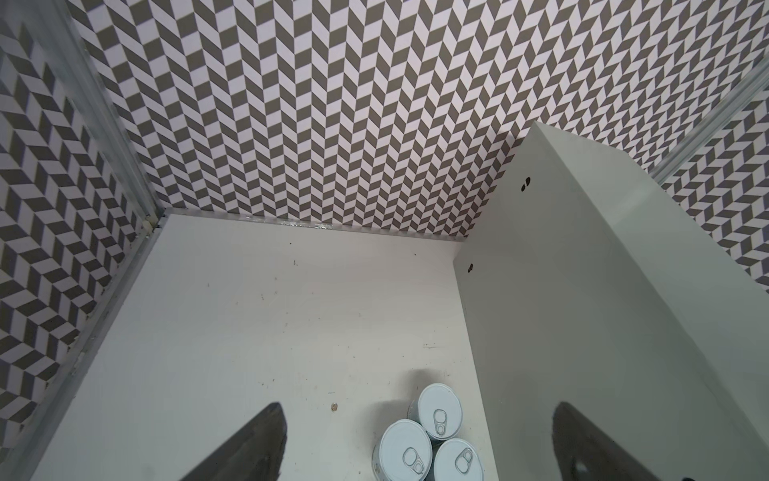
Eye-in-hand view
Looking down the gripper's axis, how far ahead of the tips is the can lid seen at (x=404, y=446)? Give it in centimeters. 16.2
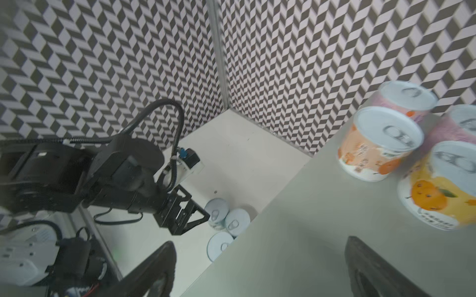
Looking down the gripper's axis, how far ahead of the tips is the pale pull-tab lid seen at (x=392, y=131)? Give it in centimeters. 12.9
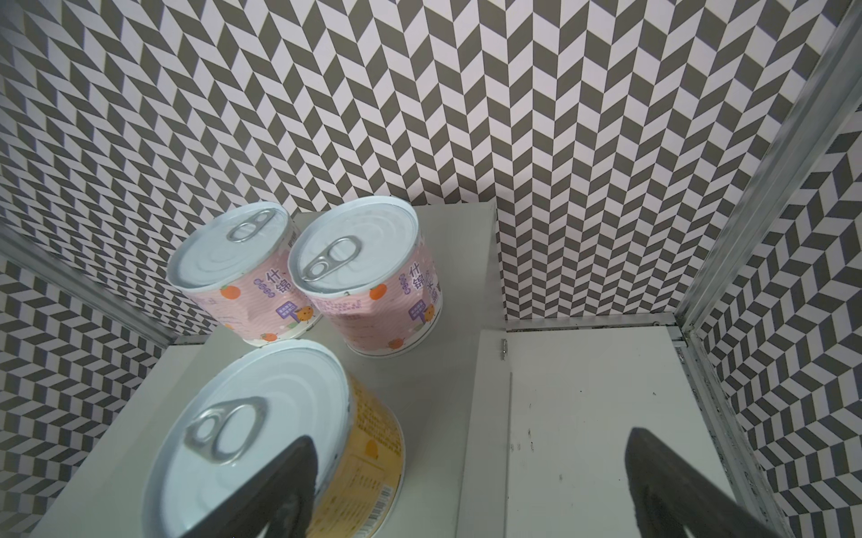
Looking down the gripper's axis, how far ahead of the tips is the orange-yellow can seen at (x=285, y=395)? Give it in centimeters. 2.5
